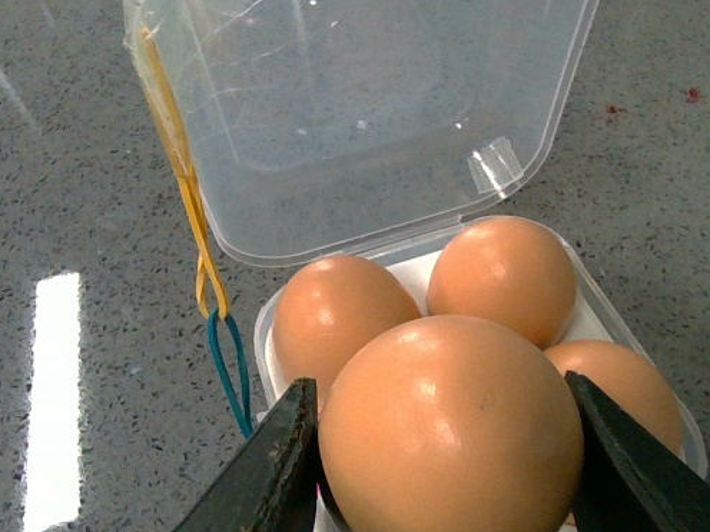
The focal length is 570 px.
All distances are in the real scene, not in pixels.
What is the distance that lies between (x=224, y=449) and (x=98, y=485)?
0.129 feet

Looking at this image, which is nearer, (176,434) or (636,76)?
(176,434)

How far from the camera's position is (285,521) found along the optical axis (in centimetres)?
7.5

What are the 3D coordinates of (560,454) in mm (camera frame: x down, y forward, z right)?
(26, 77, 28)

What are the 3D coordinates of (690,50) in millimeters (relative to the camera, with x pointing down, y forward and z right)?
(-120, 308, 187)

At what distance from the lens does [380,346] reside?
0.088 m

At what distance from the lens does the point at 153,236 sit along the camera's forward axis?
242mm

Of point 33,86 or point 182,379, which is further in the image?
point 33,86

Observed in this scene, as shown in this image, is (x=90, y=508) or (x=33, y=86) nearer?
(x=90, y=508)

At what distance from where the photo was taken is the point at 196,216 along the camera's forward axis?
13.4 centimetres

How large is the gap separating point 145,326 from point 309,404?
142 millimetres

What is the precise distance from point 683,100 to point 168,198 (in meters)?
0.255

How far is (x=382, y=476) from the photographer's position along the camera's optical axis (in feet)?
0.254

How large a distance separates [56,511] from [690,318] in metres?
0.220

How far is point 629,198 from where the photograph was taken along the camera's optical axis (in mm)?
240

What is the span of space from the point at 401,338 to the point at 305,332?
0.057 metres

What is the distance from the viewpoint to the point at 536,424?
0.077 metres

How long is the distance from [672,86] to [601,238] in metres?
0.121

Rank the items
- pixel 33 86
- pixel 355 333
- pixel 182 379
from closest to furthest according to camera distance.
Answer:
1. pixel 355 333
2. pixel 182 379
3. pixel 33 86

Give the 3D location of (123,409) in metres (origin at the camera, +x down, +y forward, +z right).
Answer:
(0.048, 0.193, -0.077)

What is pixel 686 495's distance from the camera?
0.068 m

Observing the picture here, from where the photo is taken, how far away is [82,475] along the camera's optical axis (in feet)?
0.592

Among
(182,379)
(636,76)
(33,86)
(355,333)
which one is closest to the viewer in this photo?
(355,333)
